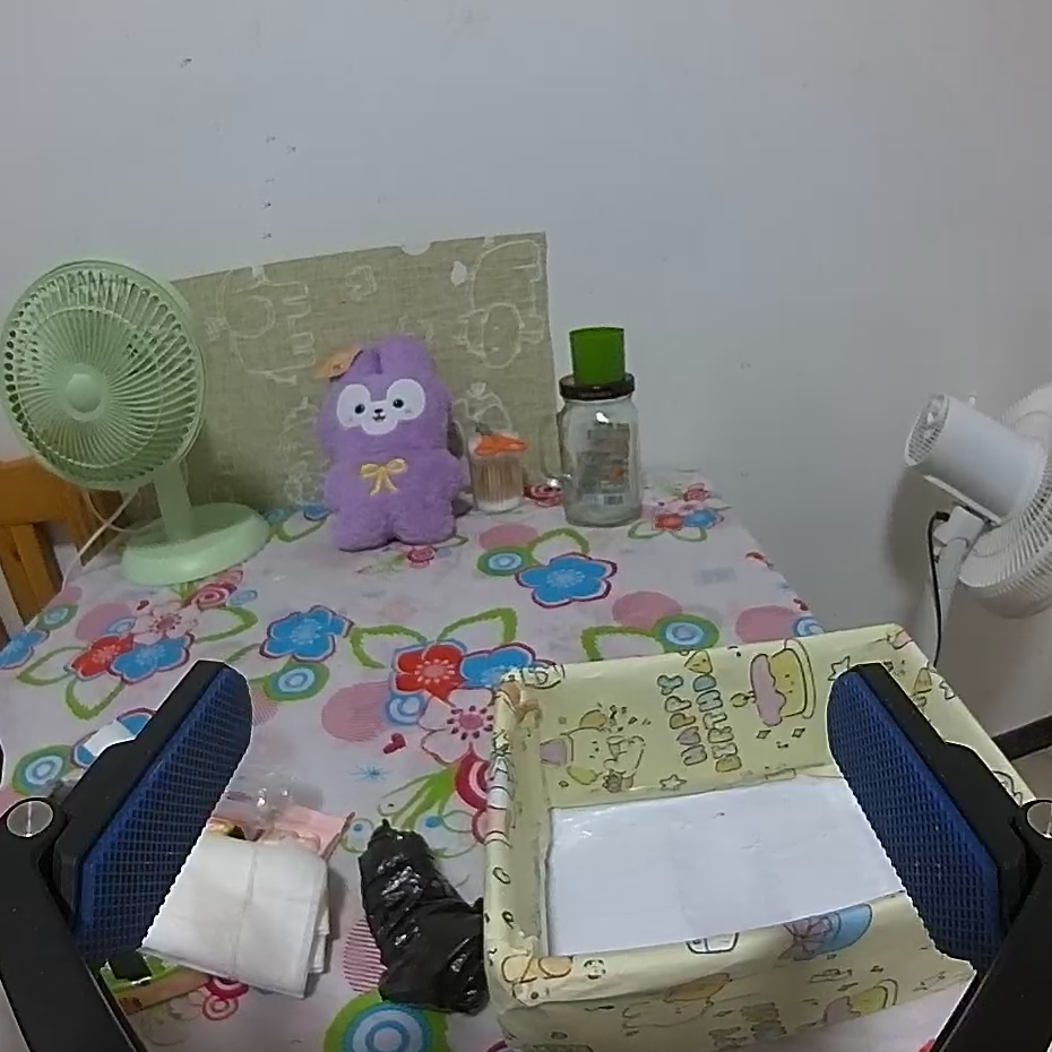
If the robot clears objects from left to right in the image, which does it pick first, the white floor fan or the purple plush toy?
the purple plush toy

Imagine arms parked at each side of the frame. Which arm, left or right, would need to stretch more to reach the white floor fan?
left

